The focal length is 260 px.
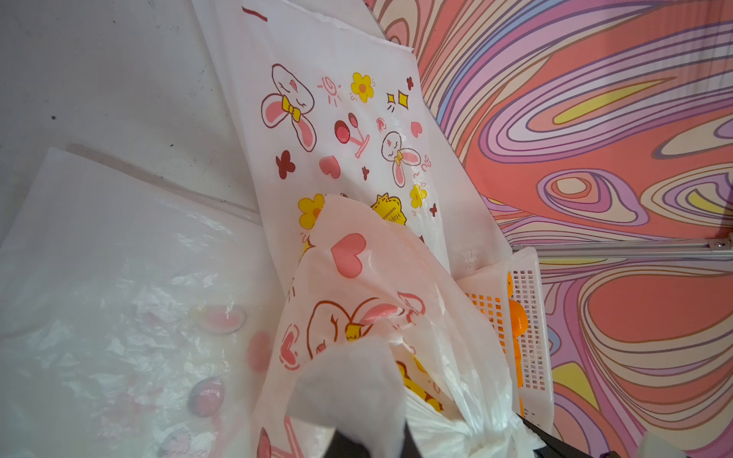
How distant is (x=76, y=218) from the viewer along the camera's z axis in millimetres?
146

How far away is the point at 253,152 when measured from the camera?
22.1cm

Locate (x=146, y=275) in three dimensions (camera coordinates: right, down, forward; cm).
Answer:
(-14.4, 3.1, 16.6)

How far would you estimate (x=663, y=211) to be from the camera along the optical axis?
580 mm

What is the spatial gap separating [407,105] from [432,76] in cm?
13.2

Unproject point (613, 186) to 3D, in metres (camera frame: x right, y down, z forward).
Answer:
(0.546, -0.080, 0.568)

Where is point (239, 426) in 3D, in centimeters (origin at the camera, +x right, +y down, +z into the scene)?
(-9.9, 14.6, 19.8)

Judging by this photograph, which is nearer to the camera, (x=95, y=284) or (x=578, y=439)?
(x=95, y=284)

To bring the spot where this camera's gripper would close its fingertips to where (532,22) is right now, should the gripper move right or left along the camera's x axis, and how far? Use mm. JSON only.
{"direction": "right", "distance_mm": 238}

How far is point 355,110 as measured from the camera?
1.066 ft

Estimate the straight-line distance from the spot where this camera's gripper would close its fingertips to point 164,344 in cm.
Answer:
15.6

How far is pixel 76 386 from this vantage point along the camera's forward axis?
14.0 cm

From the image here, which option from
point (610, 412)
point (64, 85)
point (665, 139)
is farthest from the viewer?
point (610, 412)

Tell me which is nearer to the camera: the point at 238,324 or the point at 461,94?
the point at 238,324

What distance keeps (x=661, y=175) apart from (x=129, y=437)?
2.771 ft

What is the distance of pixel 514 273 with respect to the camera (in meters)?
0.603

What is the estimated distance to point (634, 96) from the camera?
0.416m

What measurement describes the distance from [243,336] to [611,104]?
62.5 cm

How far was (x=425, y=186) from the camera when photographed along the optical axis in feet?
1.338

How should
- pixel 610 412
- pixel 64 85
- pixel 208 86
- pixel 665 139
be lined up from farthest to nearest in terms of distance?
pixel 610 412 → pixel 665 139 → pixel 208 86 → pixel 64 85

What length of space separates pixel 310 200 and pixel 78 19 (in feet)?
0.597

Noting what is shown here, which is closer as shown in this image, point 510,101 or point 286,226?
point 286,226

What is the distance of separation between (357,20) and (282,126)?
0.214 metres

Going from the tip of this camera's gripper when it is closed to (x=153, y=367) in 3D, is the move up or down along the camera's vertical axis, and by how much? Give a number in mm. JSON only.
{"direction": "down", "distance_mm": 35}

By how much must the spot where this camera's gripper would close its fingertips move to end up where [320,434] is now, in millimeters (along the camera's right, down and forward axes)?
(-26, 58, 45)

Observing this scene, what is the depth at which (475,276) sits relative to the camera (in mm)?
446

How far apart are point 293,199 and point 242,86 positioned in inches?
3.93
